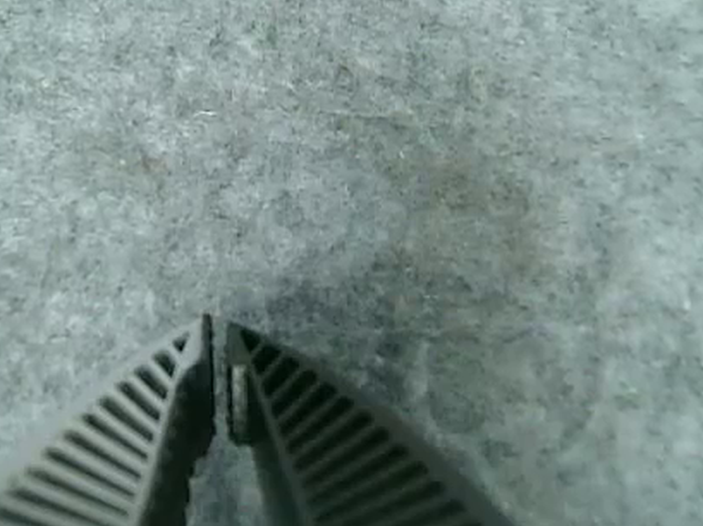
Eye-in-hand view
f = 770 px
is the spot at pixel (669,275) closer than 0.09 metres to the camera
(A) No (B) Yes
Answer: A
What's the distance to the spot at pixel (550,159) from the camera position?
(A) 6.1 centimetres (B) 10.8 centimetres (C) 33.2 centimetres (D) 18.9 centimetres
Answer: D
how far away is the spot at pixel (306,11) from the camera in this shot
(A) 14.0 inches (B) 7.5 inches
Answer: B
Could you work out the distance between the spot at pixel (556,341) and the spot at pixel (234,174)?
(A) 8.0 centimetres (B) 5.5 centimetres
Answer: A
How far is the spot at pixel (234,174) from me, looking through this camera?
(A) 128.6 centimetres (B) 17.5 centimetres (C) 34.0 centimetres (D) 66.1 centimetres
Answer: B
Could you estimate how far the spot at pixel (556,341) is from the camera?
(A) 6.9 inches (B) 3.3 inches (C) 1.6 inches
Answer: A
